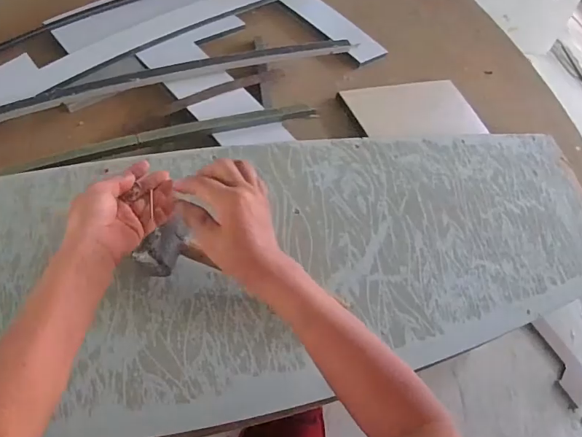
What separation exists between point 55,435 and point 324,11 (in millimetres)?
936

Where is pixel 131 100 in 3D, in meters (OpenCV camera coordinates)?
(-0.260, -0.200, 0.698)

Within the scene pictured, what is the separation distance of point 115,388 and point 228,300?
0.546 ft

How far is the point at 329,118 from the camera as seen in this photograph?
2.490ft

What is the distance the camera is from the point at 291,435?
58.5cm

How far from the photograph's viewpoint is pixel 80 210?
1.211 feet

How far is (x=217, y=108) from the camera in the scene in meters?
0.70

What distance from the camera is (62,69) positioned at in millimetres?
666

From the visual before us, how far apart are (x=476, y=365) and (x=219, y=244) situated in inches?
48.29

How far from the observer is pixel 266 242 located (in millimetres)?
401

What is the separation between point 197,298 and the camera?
50.6 cm

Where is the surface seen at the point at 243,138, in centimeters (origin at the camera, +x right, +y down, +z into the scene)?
(-7.0, -12.1, 67.1)

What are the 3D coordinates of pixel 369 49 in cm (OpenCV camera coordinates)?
(17.9, -35.0, 88.9)

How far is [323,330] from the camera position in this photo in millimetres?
376

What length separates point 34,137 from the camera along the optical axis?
2.032 ft

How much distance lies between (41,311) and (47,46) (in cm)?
60.3
